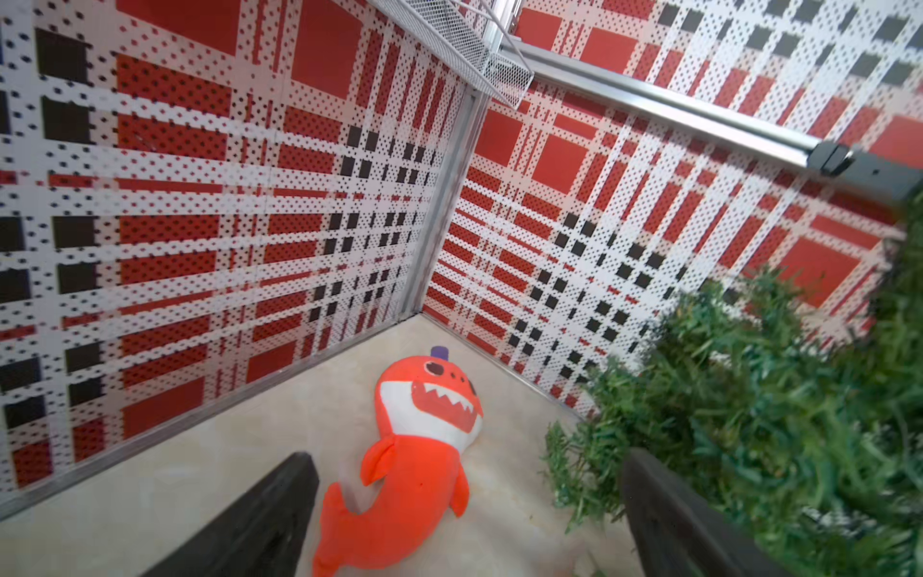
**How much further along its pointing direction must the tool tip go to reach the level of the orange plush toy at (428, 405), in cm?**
Approx. 17.6 centimeters

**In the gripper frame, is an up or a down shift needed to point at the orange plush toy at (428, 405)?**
Down

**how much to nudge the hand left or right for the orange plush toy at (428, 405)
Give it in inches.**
Left: 1.5 inches

